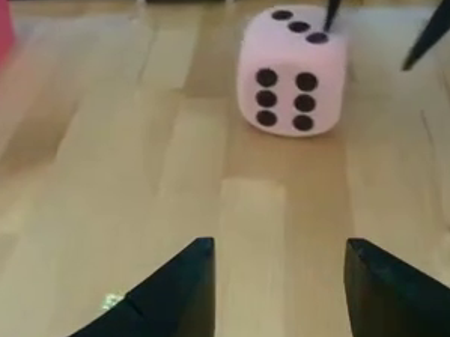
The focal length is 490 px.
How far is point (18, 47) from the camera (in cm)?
50.1
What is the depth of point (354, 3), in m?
0.525
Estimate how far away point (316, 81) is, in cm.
34.0
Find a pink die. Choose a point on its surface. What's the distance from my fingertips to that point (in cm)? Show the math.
Where the fingertips would meet: at (275, 259), depth: about 11.0 cm
Pink die: at (294, 71), depth: about 33.7 cm
Forward = object depth - fingertip depth = 33.7 - 11.0 = 22.7 cm
Right of the fingertips: about 3.4 cm
Down from the fingertips: about -9.0 cm
Straight-line distance = sqrt(forward^2 + right^2 + down^2) = sqrt(22.7^2 + 3.4^2 + (-9.0)^2) = 24.7 cm
